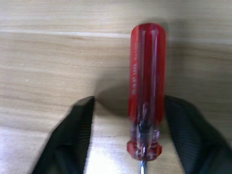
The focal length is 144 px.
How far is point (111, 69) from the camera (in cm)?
10.6
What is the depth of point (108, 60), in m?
0.11
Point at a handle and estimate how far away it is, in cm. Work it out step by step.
Position in the image: (147, 73)
Edge pixels: (129, 97), (163, 98)
Span in the image = sqrt((163 - 129)**2 + (98 - 97)**2) = 34 px
True span ~ 2.2 cm
Distance = focal length * true span / span in the image = 144 * 2.2 / 34 = 9.3 cm
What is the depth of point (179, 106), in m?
0.08
